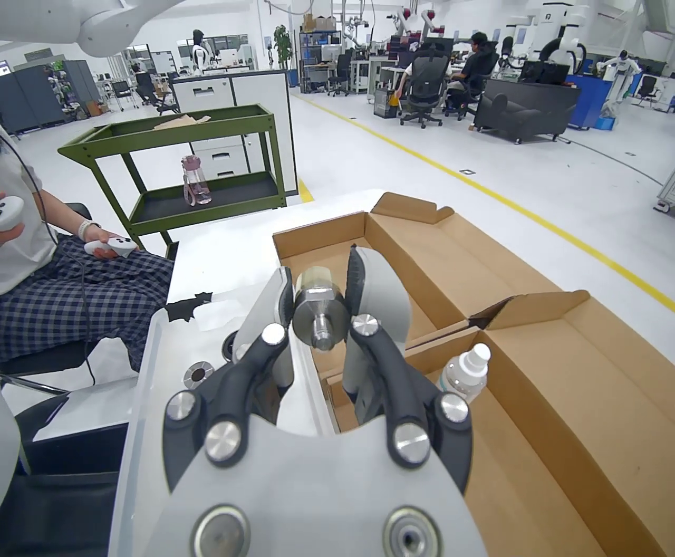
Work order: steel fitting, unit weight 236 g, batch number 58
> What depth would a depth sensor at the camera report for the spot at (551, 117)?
284 centimetres
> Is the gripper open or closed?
The gripper is closed around a metal part.
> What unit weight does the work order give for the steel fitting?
236 g
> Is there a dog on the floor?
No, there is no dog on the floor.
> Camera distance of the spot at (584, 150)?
292 centimetres
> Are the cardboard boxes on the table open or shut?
The cardboard boxes are open.
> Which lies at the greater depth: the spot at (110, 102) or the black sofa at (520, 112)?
the spot at (110, 102)
